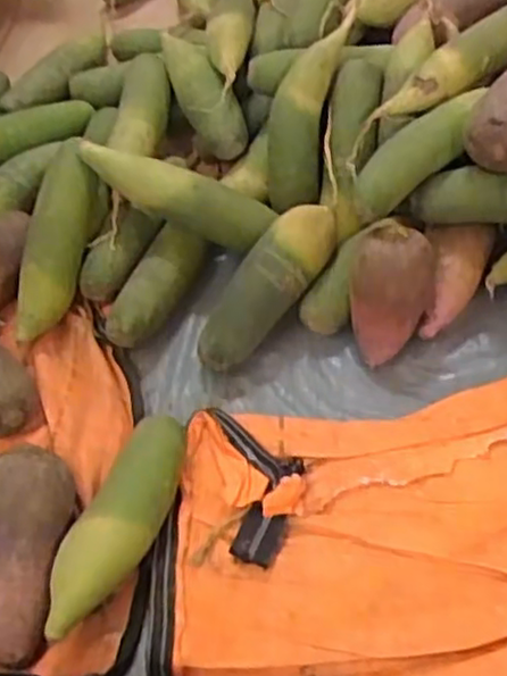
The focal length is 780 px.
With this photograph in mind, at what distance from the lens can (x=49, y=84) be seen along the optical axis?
0.996m

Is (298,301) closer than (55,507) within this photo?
No

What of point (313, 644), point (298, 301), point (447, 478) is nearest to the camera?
point (313, 644)

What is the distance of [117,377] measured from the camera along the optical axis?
0.759m

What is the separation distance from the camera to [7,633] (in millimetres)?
601

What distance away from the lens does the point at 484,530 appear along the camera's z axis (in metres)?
0.651

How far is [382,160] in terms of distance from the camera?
69.7 centimetres

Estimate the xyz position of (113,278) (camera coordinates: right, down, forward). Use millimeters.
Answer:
(-144, -61, 806)

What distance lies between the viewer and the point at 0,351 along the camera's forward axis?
0.740 meters

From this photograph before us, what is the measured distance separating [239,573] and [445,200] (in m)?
0.387

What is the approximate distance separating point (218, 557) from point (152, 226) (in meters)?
0.345

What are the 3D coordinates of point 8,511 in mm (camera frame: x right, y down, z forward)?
(-192, 136, 622)

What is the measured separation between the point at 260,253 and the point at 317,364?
12.2cm

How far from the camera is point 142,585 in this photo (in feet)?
2.170

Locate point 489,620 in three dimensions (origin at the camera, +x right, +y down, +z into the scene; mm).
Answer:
(184, 220, 607)

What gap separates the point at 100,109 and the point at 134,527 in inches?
20.86

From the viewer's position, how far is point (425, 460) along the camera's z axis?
2.252 ft

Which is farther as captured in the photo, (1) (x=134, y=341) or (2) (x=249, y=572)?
(1) (x=134, y=341)

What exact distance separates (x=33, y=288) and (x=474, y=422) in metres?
0.440

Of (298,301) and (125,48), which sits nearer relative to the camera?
(298,301)

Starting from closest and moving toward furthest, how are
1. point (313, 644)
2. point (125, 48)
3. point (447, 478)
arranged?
point (313, 644) < point (447, 478) < point (125, 48)

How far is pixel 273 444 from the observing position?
714 millimetres

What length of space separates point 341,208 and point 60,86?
0.420 metres
